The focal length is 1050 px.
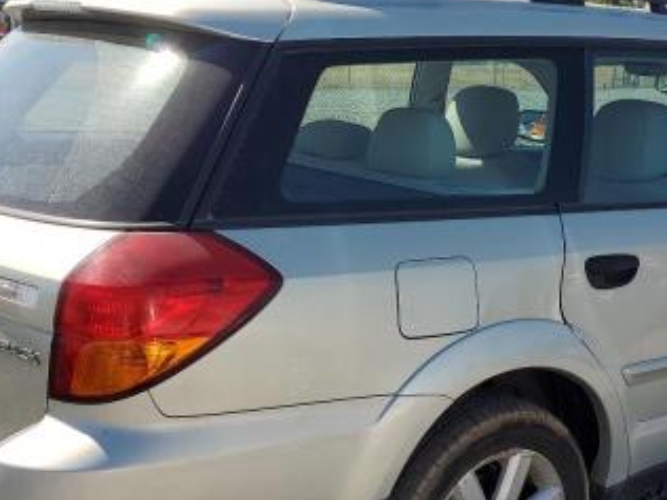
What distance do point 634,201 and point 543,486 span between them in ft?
2.75

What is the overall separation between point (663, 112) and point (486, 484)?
4.23ft

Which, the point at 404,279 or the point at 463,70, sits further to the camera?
the point at 463,70

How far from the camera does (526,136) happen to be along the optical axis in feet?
9.83

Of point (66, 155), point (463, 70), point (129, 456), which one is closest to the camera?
point (129, 456)

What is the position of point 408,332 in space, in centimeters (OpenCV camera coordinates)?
(17, 19, 235)

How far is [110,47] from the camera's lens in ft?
8.60

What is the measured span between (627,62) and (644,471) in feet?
4.00

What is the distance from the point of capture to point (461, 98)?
319cm

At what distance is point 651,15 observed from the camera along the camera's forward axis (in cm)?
329

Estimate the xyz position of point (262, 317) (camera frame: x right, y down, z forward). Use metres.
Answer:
(-0.14, 0.14, 2.17)

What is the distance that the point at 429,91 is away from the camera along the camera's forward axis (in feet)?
9.68

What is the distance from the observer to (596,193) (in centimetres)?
283

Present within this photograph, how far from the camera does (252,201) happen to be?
89.0 inches

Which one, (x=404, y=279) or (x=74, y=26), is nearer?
(x=404, y=279)

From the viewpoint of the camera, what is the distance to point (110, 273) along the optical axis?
6.87 ft

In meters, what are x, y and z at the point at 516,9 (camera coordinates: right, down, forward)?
(0.51, -0.66, 2.92)

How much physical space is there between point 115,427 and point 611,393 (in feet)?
4.56

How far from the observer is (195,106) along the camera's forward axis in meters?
2.30

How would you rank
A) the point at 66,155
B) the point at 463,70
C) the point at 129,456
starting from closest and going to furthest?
the point at 129,456 < the point at 66,155 < the point at 463,70

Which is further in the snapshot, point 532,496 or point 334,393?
point 532,496

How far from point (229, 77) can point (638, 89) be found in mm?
1423

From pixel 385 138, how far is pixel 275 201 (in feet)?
1.94
